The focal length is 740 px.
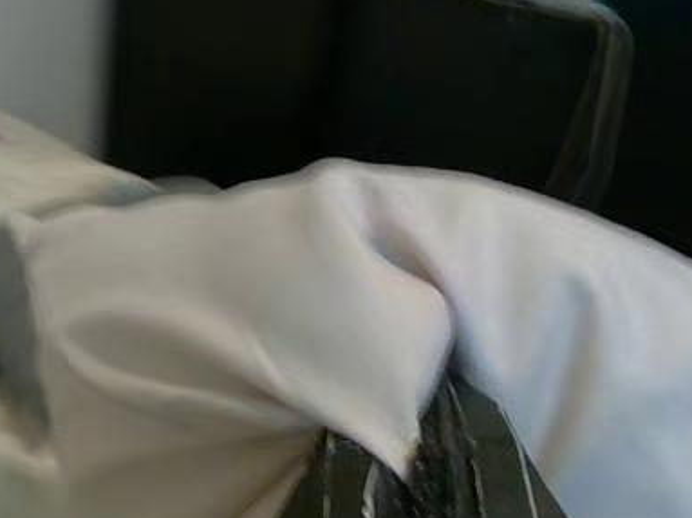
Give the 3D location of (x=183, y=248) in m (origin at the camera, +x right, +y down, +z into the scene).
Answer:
(-0.029, -0.002, 0.127)

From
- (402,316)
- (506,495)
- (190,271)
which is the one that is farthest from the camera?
(190,271)

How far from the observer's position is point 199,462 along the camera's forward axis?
0.108m

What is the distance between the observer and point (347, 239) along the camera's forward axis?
0.110 m

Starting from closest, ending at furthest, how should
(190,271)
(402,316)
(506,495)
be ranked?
1. (506,495)
2. (402,316)
3. (190,271)

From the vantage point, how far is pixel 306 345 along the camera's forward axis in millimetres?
98

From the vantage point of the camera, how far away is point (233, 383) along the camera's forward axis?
0.101 metres

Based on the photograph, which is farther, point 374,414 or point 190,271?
point 190,271

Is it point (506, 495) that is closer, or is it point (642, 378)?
point (506, 495)

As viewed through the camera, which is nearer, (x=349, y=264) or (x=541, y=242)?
(x=349, y=264)

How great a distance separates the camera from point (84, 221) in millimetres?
151

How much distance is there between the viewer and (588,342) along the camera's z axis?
0.114 meters

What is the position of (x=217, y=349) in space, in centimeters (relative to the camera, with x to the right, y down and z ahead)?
(-1.8, 1.3, 10.3)

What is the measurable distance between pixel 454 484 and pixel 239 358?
3.6 cm

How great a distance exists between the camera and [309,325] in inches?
3.90

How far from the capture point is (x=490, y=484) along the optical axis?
3.06 inches

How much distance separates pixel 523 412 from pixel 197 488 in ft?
0.161

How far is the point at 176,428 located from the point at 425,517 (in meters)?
0.047

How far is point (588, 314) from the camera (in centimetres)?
11.7

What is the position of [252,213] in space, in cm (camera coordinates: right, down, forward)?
(-1.6, -0.7, 12.5)

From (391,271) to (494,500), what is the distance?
39 mm
